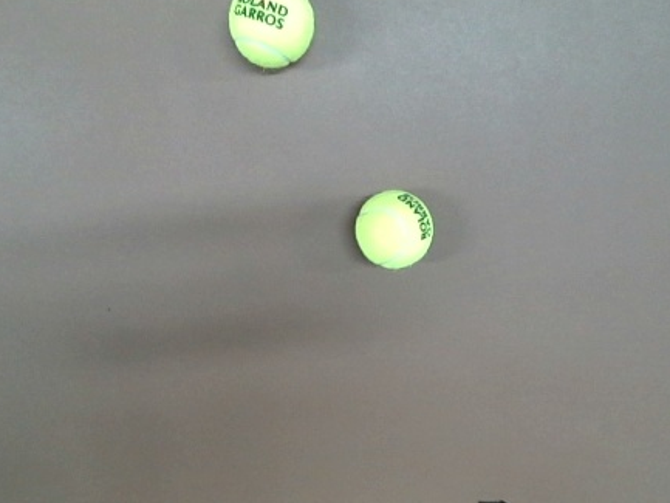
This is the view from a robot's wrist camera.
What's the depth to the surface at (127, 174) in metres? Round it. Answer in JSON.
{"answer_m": 0.56}

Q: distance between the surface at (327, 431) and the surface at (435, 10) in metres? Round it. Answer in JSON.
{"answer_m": 0.41}

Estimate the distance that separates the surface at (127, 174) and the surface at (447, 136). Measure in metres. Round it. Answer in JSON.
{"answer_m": 0.29}

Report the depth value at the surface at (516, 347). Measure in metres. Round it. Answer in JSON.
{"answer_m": 0.59}

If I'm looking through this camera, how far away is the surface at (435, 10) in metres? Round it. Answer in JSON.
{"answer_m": 0.52}

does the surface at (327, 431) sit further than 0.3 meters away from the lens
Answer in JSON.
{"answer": true}

